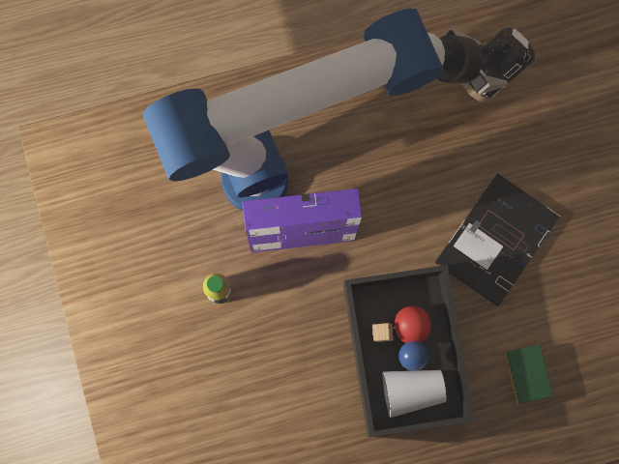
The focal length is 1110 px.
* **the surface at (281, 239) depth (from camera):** 2.09 m.
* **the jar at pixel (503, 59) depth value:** 2.06 m.
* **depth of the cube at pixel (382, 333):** 2.12 m.
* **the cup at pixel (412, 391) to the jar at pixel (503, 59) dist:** 0.64 m.
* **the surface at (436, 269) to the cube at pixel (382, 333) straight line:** 0.16 m.
